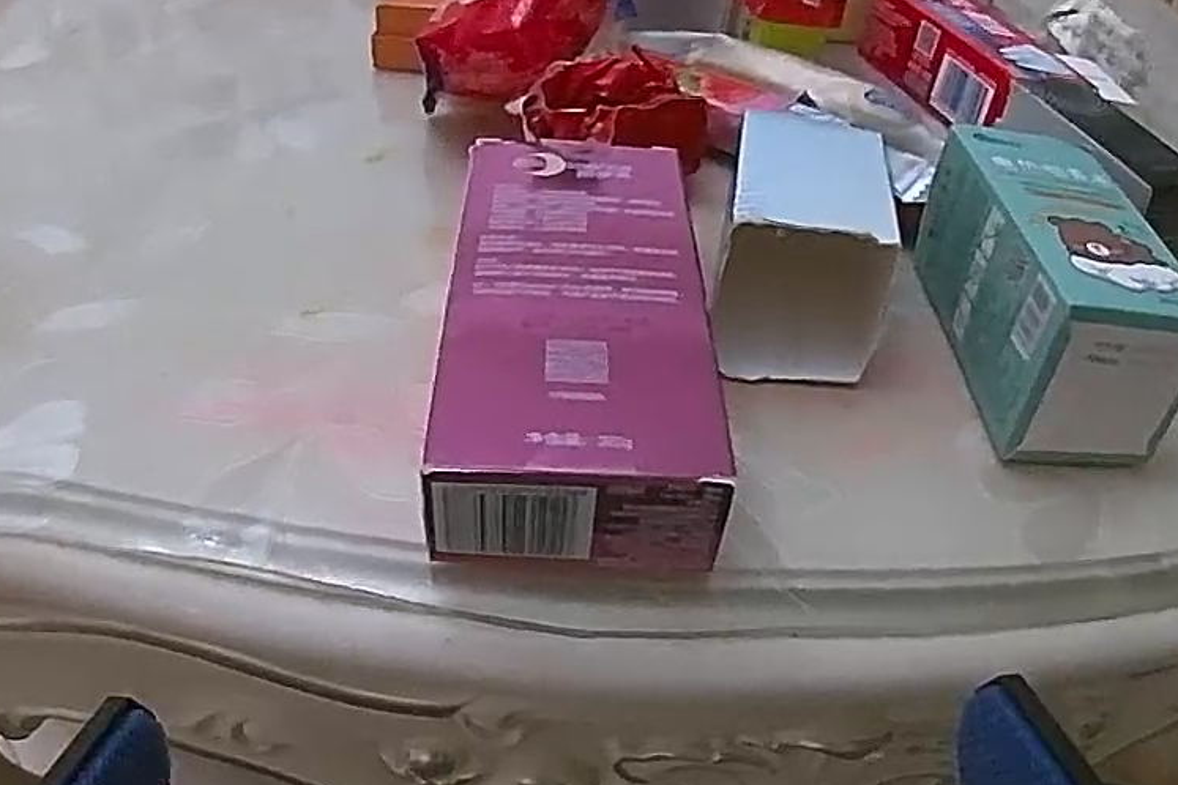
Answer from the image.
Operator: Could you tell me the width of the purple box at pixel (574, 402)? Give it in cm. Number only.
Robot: 5.5
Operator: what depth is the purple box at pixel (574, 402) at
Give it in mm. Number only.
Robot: 184
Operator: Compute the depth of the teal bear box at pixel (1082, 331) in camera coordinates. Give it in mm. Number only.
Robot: 189
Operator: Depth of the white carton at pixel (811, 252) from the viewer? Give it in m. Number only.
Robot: 0.213
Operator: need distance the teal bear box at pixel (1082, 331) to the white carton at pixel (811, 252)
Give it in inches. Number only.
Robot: 2.5
